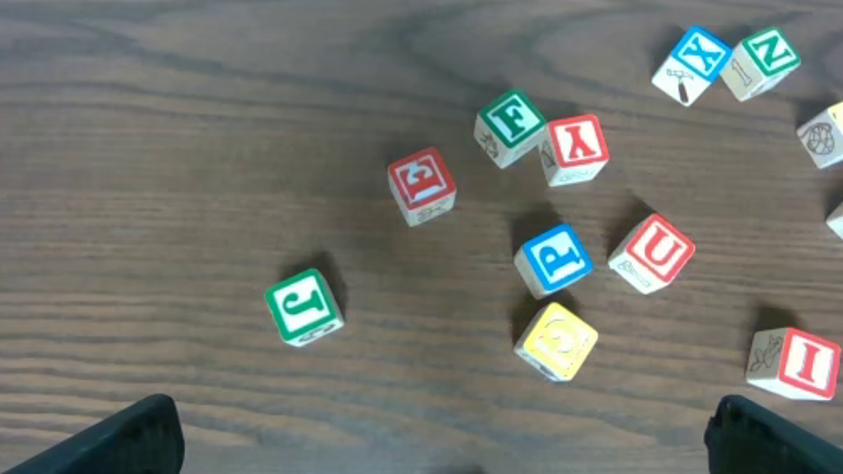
(1) When pixel columns are numbered from the right, which object has the smaller column index, the green-edged cube at (299, 300) or the yellow cube at (558, 342)?
Solution: The yellow cube
(2) Which side of the yellow cube at (558, 342) needs a block so the green-edged cube at (299, 300) can't slide sideways into it, left or right, from the camera's view?
Solution: Left
